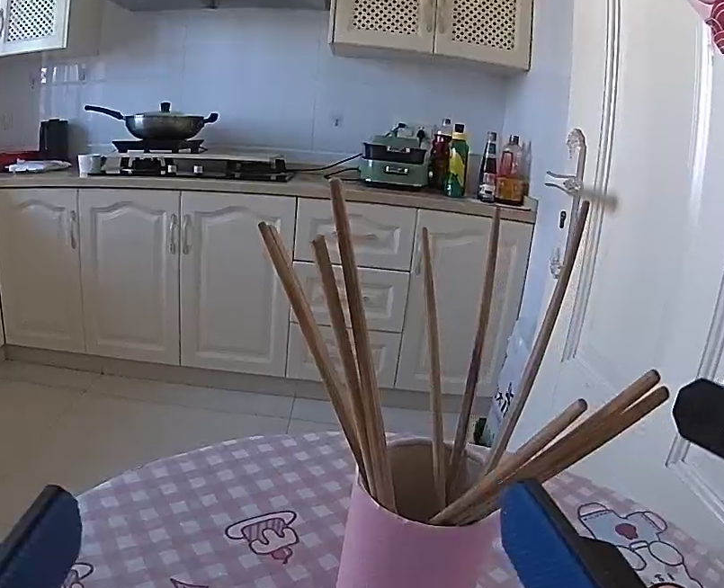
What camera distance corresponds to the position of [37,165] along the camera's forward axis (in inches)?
78.33

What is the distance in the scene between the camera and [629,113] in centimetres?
72.8

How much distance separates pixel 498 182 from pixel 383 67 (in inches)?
28.47

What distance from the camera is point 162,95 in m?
2.223

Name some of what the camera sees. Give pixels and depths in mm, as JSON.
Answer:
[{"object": "pink cup", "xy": [408, 579], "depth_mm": 247}, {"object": "wooden chopsticks", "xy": [360, 354], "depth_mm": 223}]

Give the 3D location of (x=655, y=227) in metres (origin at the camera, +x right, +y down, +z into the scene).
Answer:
(0.396, -0.094, 0.670)

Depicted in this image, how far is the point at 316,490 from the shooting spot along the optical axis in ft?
1.373

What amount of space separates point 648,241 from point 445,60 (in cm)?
163.3

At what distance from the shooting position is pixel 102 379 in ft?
6.459

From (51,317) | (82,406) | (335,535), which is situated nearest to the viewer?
(335,535)

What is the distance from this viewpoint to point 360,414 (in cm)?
23.9

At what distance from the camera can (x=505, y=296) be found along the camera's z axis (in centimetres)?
193.7

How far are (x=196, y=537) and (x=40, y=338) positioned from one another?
2.030 metres

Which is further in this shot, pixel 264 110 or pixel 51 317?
pixel 264 110

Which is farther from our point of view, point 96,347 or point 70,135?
point 70,135

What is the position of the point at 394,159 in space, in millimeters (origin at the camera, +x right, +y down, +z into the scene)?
(121, -477, 1940)

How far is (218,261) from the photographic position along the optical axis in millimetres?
1907

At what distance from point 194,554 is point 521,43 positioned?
2099 millimetres
